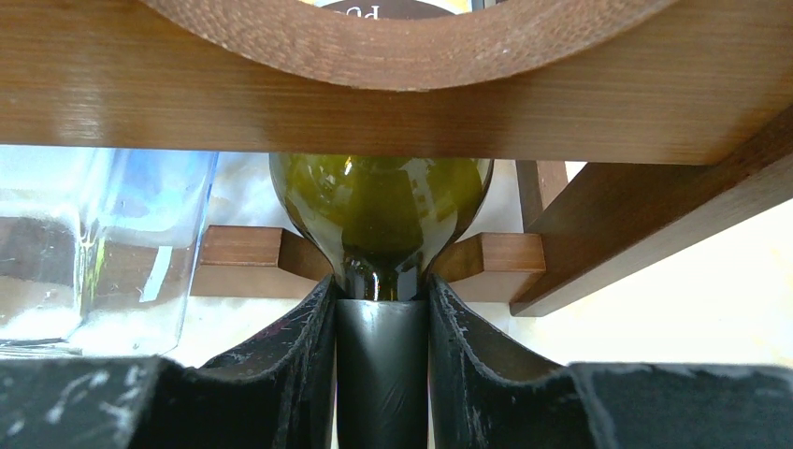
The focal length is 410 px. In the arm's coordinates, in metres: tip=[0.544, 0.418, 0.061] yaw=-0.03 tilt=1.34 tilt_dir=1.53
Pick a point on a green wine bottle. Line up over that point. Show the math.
Green wine bottle: at (381, 210)
Where the gripper would land: (386, 282)
Gap right in the image ≈ -0.003 m
Gap up in the image ≈ -0.002 m
Image right, in the arm's axes = (cos(yaw), sin(yaw)) = (cos(-0.03), sin(-0.03)) = (1.000, -0.030)
Image up, in the arm's axes = (-sin(yaw), cos(yaw)) = (0.030, 1.000)
Move = gap right × image right + gap up × image up = -0.003 × (1.000, -0.030) + (-0.002) × (0.030, 1.000) = (-0.003, -0.002) m
New position = tip + move = (0.544, 0.418) + (-0.003, -0.002) = (0.541, 0.416) m
Distance to move = √((-0.003)² + (-0.002)²) = 0.004 m
Lined up to begin with (within 0.02 m)? 0.004 < 0.02, so yes
